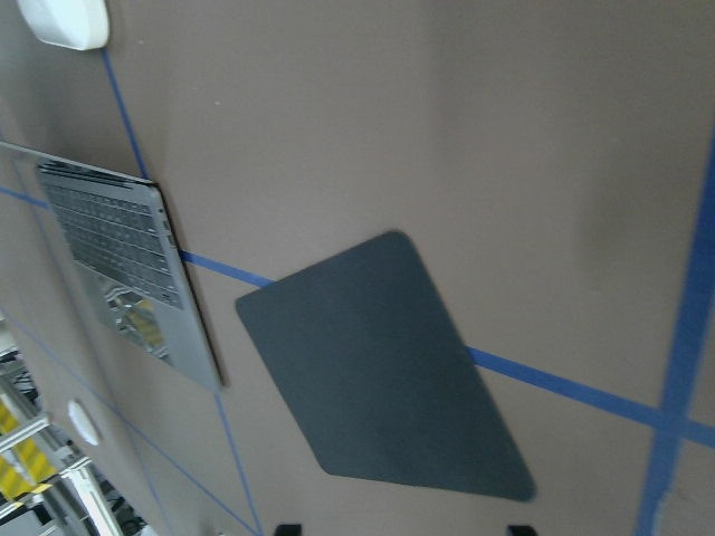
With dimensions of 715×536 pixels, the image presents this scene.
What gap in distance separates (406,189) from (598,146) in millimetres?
88

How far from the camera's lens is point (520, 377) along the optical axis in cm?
24.1

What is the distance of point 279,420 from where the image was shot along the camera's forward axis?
447 mm

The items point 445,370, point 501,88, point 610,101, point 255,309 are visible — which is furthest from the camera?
point 255,309

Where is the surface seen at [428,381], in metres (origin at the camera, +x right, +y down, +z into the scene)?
(0.039, 0.064, 0.288)

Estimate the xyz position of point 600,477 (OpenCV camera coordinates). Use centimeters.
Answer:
(11.0, 9.6, 23.4)

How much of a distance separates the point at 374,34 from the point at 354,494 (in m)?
0.34

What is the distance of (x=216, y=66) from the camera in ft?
0.97

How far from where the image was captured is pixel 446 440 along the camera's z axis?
0.30m

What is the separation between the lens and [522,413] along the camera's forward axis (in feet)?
0.82

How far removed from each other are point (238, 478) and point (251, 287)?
324 millimetres

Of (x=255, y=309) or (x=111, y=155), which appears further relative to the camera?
(x=111, y=155)

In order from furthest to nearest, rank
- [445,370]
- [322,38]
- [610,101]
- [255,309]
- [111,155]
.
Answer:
1. [111,155]
2. [255,309]
3. [445,370]
4. [322,38]
5. [610,101]

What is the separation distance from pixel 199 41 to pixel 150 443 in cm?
72.4

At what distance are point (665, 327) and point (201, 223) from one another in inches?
12.32

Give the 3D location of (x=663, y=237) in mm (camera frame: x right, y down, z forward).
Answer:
(102, -10, 172)

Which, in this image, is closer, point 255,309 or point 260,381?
point 255,309

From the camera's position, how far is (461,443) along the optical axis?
11.48 inches

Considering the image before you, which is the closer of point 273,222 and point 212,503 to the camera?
point 273,222

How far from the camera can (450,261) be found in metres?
0.24

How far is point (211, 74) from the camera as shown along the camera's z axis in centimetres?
30.3

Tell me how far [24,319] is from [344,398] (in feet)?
3.67

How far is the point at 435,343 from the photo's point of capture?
10.66 inches
